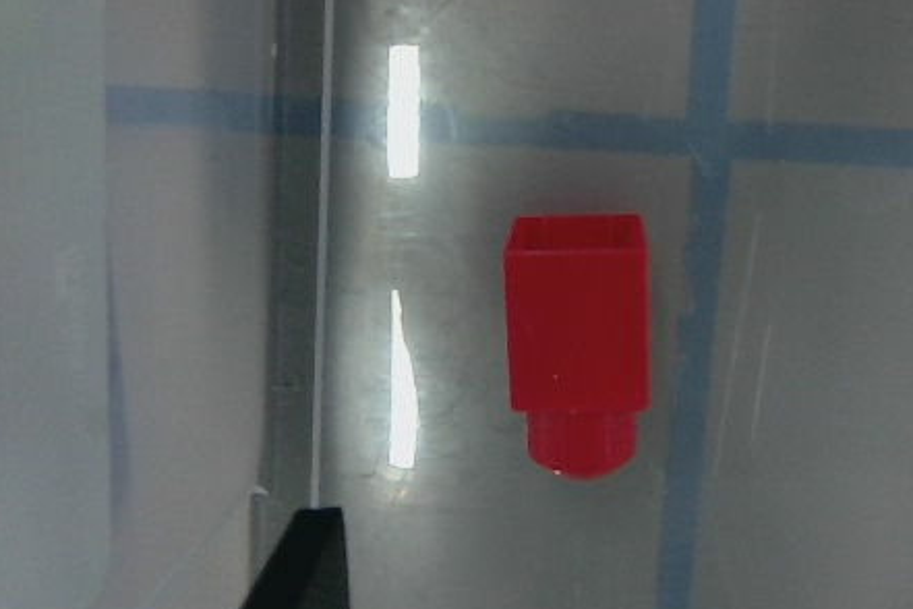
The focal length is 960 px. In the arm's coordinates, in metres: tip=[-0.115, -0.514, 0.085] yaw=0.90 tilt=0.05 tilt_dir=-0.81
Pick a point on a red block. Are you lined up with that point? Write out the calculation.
Red block: at (578, 342)
Going straight down, the gripper lands at: (618, 408)
Gap right in the picture ~ -0.009 m
Gap up in the picture ~ 0.016 m
Picture right, in the arm's axes = (cos(yaw), sin(yaw)) = (cos(0.90), sin(0.90)) = (0.622, 0.783)
Picture up, in the arm's axes = (-sin(yaw), cos(yaw)) = (-0.783, 0.622)
Move = gap right * picture right + gap up * picture up = -0.009 * (0.622, 0.783) + 0.016 * (-0.783, 0.622) = (-0.018, 0.003) m
New position = tip + move = (-0.115, -0.514) + (-0.018, 0.003) = (-0.133, -0.511) m
Distance to move = sqrt((-0.018)**2 + 0.003**2) = 0.018 m
Lined up (within 0.02 m)? 0.018 < 0.02, so yes
